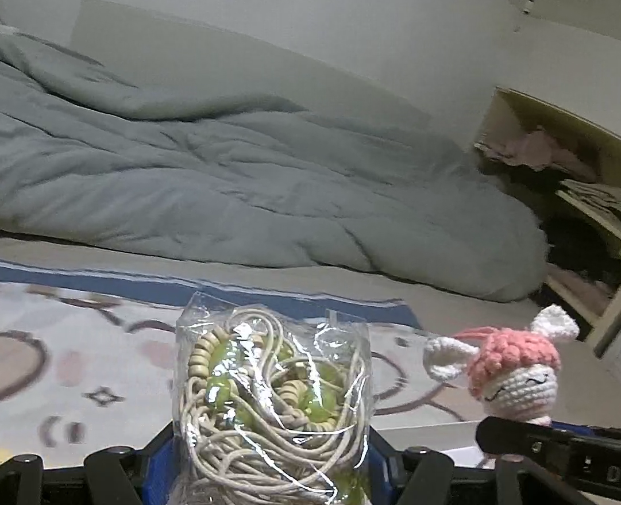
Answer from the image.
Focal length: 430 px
Input: What's the depth to pixel 386,100, in centimetres?
Output: Around 134.3 cm.
Input: Estimate the true distance between pixel 361,65 and pixel 466,413. Report lengths in centimetres.
Output: Around 107.5 cm.
Input: Point to the grey duvet, then give the depth in centimetres.
Output: 155,163, 75.1 cm
